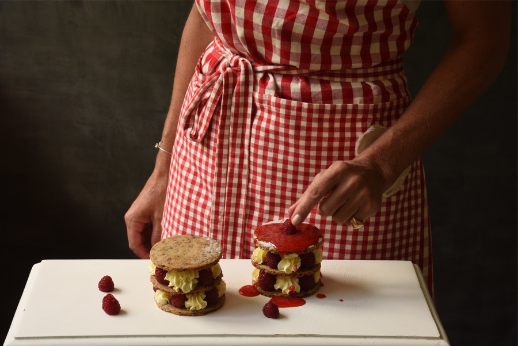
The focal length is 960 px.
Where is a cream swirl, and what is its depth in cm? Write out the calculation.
Position in the image: (182, 280)
Edges: (165, 278), (197, 281)
Size in pixels = √((197 - 165)² + (281 - 278)²) = 32 px
Real size ≈ 3.8 cm
Depth = focal length · real size / size in pixels = 960 · 3.8 / 32 = 114.0 cm
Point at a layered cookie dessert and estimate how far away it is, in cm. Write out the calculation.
Position in the image: (187, 275)
Edges: (172, 236), (202, 314)
Size in pixels = √((202 - 172)² + (314 - 236)²) = 84 px
Real size ≈ 9.8 cm
Depth = focal length · real size / size in pixels = 960 · 9.8 / 84 = 112.0 cm
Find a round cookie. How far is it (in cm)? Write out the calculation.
Position in the image: (186, 253)
Edges: (149, 255), (221, 251)
Size in pixels = √((221 - 149)² + (255 - 251)²) = 72 px
Real size ≈ 8.7 cm
Depth = focal length · real size / size in pixels = 960 · 8.7 / 72 = 116.0 cm
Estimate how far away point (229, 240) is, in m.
1.34
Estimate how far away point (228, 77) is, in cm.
132.4
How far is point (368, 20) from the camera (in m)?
1.26
